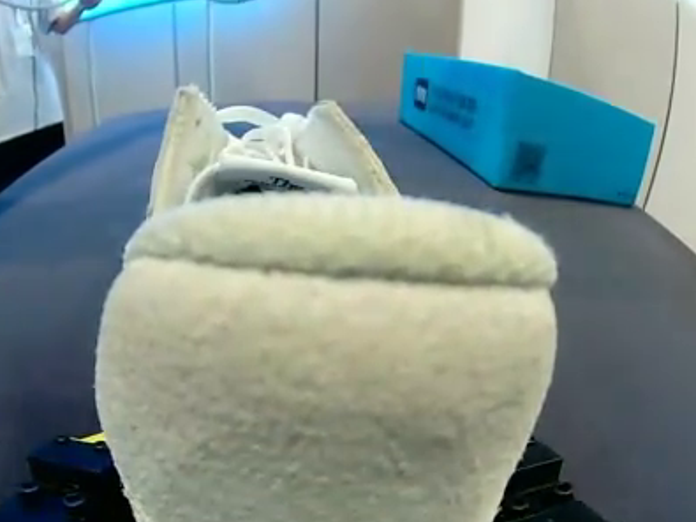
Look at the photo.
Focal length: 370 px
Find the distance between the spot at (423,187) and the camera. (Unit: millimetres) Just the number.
381

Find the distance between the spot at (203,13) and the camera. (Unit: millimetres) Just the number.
1435

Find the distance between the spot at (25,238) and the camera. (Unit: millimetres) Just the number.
241

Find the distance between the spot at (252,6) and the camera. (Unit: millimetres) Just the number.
1480

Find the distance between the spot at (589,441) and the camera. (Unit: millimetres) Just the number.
136

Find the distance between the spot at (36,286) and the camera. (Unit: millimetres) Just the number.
189

